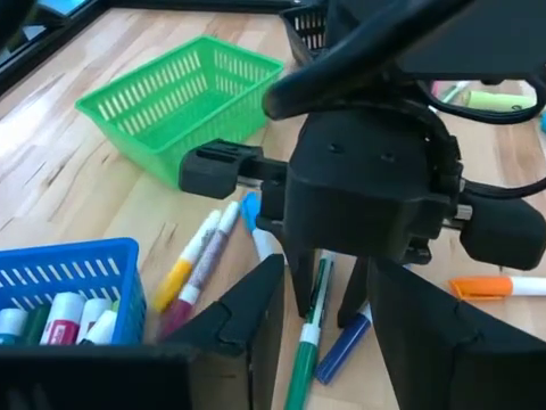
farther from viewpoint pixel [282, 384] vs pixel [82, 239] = pixel [82, 239]
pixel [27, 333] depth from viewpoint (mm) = 229
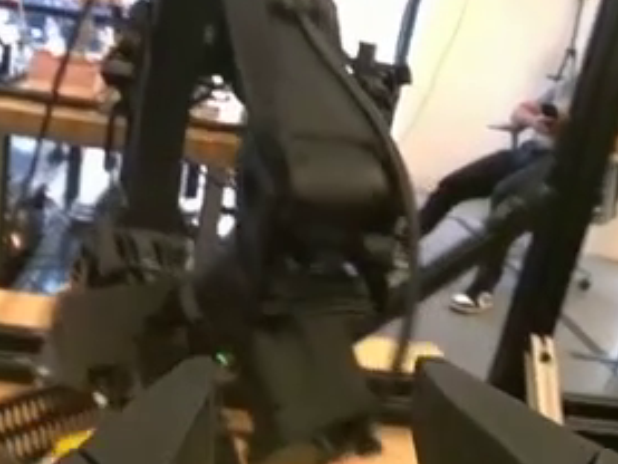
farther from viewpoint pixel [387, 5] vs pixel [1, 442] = pixel [387, 5]
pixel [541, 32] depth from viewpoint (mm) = 4070
